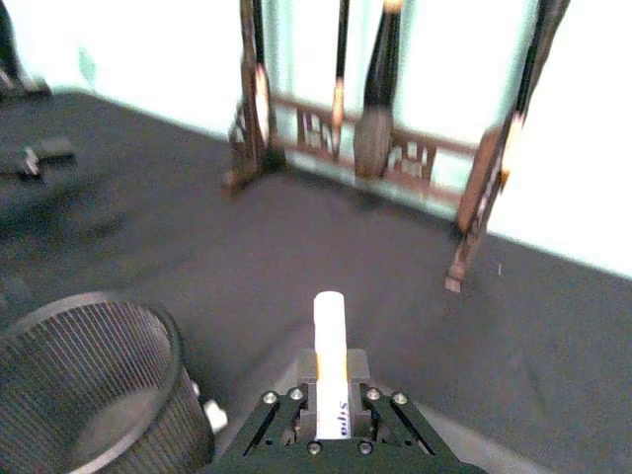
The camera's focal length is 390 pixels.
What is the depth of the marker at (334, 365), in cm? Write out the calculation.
Physical span ≈ 1.2 cm
Edge pixels: (316, 366), (346, 365)
Span in pixels = sqrt((346 - 316)^2 + (366 - 365)^2) = 30 px
Depth = focal length * physical span / span in pixels = 390 * 1.2 / 30 = 15.6 cm
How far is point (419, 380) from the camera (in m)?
0.26
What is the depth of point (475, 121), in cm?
34.5
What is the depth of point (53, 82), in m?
0.76
